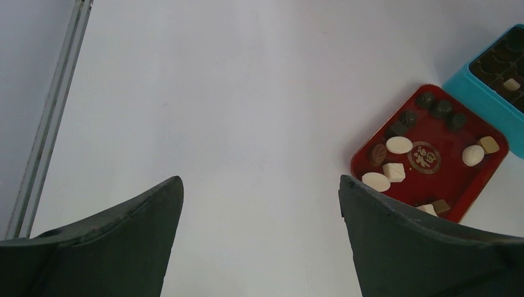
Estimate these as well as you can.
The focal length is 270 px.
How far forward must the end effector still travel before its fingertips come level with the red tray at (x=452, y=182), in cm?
14 centimetres.

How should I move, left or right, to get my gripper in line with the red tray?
Right.

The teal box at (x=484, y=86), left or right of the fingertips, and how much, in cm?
Right 35 centimetres.

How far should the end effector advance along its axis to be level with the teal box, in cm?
25 centimetres.

